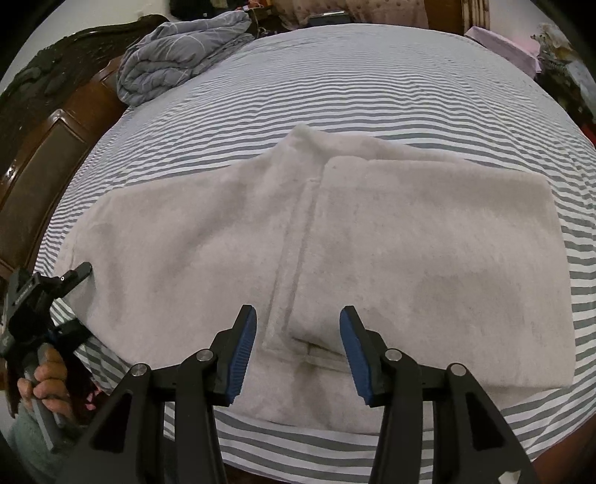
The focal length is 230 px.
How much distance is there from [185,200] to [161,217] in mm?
35

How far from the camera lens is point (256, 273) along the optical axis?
174mm

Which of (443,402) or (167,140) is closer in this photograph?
(443,402)

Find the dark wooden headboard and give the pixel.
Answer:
[45,123]

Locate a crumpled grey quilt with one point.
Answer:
[179,48]

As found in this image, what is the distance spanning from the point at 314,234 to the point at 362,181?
0.062 m

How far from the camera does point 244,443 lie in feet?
0.439

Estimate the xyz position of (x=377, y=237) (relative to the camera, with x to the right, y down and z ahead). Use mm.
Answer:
(59, -10, 157)

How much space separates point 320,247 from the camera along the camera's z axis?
166 mm

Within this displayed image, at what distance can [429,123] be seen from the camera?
0.211 metres

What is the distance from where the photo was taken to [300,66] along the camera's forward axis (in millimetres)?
388

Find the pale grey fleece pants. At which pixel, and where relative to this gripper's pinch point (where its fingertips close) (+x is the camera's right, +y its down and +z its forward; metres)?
(335, 242), offset (0.028, -0.043, 0.035)

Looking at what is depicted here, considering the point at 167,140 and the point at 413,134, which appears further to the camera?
the point at 167,140

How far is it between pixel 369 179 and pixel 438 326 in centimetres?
12.6

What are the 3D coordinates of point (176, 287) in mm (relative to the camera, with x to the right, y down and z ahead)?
(-108, 33, 187)

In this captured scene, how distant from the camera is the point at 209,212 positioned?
0.206 m

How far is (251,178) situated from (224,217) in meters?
0.048

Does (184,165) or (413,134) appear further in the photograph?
(184,165)

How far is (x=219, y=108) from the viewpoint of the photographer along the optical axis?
0.353 metres

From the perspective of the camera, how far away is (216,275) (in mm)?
182
